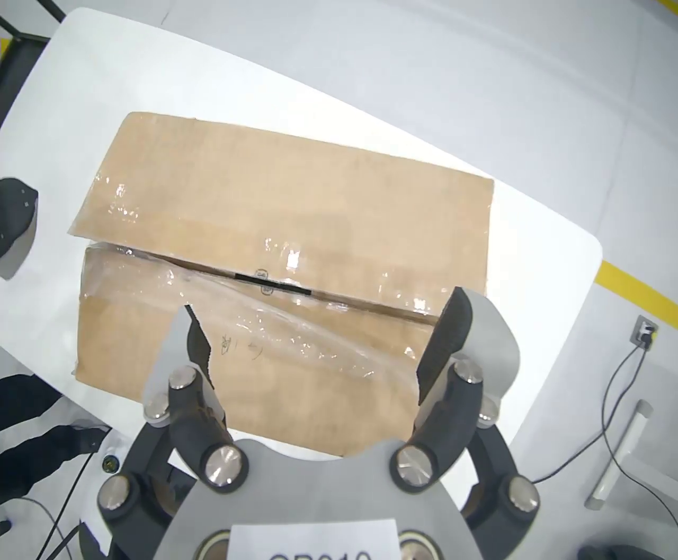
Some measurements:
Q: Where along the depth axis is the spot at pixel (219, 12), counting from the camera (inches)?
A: 34.4 inches
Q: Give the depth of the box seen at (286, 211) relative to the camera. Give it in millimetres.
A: 188 millimetres
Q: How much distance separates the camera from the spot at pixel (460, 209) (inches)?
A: 7.5 inches
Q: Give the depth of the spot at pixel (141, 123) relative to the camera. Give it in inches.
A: 8.0 inches
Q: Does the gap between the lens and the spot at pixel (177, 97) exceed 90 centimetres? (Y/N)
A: N
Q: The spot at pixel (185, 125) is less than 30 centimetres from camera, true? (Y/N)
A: Y
